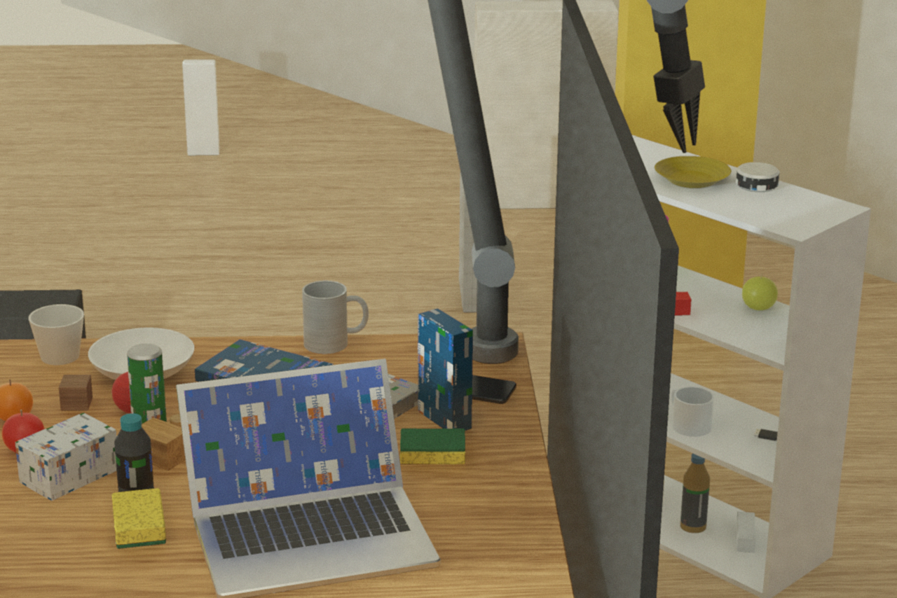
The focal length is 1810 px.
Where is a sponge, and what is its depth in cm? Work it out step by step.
Position in the image: (139, 518)
Edges: (114, 521), (163, 516)
Apparent size = √((163 − 114)² + (521 − 516)²) = 49 px
Real size ≈ 6.7 cm
Depth = focal length × real size ÷ apparent size = 1810 × 6.7 ÷ 49 = 247.5 cm
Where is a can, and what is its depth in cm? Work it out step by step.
Position in the image: (146, 381)
Edges: (143, 343), (149, 418)
Apparent size = √((149 − 143)² + (418 − 343)²) = 75 px
Real size ≈ 11.7 cm
Depth = focal length × real size ÷ apparent size = 1810 × 11.7 ÷ 75 = 282.4 cm
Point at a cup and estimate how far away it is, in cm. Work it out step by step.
Position in the image: (57, 332)
Edges: (33, 334), (80, 334)
Apparent size = 80 − 33 = 47 px
Real size ≈ 7.6 cm
Depth = focal length × real size ÷ apparent size = 1810 × 7.6 ÷ 47 = 292.7 cm
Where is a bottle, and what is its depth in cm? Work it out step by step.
Position in the image: (133, 456)
Edges: (130, 413), (136, 490)
Apparent size = √((136 − 130)² + (490 − 413)²) = 77 px
Real size ≈ 11.4 cm
Depth = focal length × real size ÷ apparent size = 1810 × 11.4 ÷ 77 = 268.0 cm
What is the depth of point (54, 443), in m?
2.62
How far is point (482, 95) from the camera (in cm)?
549.5
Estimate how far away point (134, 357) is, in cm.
273.5
